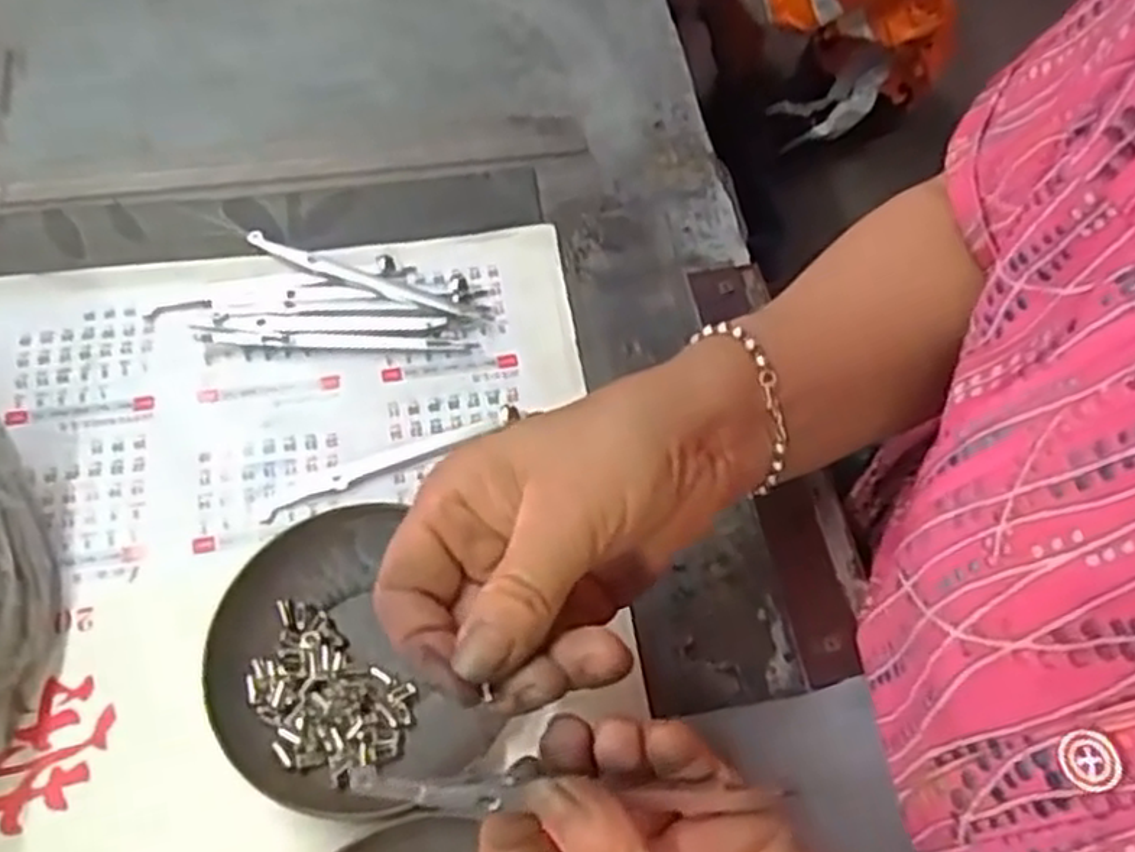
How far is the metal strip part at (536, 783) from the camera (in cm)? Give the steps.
Endpoints: (347, 788), (769, 791)
Actual size ≈ 11.6 cm
Apparent size = sqrt((769 - 347)^2 + (791 - 788)^2) = 422 px
Focal length ≈ 950 px
Depth = focal length * actual size / apparent size = 950 * 11.6 / 422 = 26.1 cm
